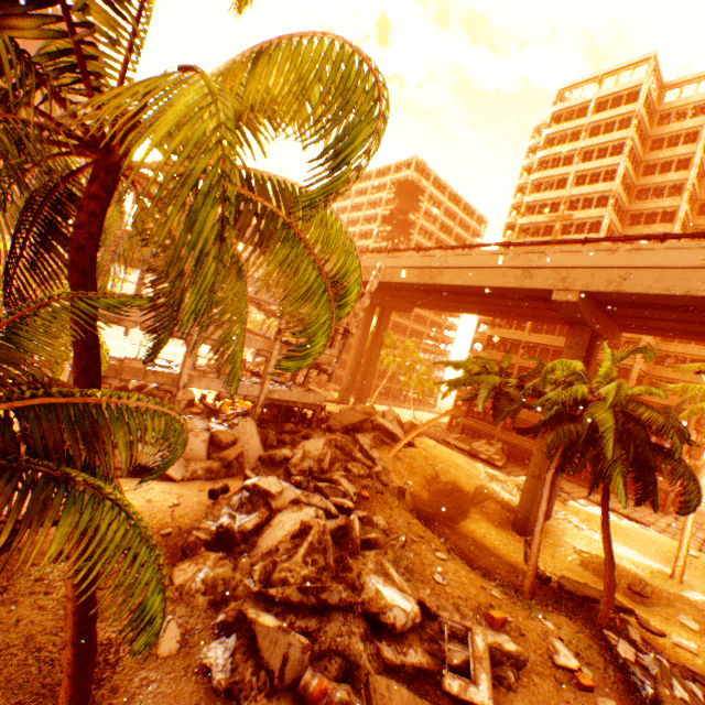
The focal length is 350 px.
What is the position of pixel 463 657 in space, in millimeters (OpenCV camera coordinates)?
(3175, 8735, 10109)

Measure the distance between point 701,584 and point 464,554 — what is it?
56.9ft

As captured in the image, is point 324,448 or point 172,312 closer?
point 172,312

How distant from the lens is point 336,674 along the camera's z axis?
347 inches

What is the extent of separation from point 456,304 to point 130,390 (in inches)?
1224

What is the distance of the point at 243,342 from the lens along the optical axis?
262 inches

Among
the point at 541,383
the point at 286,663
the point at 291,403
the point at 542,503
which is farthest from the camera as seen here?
the point at 291,403

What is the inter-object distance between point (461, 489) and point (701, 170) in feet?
150

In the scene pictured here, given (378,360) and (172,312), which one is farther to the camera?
(378,360)

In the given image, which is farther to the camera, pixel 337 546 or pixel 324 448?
pixel 324 448

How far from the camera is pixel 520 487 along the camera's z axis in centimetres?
3319

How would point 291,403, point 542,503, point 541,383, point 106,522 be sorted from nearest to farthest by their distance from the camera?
1. point 106,522
2. point 542,503
3. point 541,383
4. point 291,403

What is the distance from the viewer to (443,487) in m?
28.5

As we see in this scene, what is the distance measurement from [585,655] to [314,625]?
33.4 feet

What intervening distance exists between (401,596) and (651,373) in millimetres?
44828

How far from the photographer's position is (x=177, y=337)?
63.5ft

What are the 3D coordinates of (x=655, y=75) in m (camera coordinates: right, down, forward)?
(34.25, -31.27, 39.78)

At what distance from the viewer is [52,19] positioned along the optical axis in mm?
3150

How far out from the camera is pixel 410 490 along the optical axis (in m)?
24.7

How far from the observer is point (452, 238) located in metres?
69.2

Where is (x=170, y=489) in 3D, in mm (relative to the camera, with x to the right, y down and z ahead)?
(-7822, 5885, 15125)

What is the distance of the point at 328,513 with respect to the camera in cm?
1427

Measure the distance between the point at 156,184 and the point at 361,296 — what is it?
2350 cm
